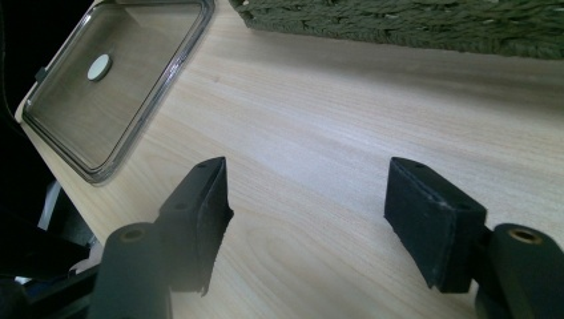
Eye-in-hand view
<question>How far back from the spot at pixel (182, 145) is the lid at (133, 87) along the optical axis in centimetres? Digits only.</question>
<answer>7.0</answer>
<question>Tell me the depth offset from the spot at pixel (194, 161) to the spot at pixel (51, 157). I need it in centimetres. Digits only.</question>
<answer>11.2</answer>
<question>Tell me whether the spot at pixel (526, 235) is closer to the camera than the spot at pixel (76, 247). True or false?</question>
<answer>true</answer>
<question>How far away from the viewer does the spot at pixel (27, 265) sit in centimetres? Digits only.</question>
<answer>41.8</answer>
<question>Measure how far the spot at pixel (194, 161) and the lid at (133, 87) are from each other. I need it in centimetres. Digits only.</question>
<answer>13.9</answer>
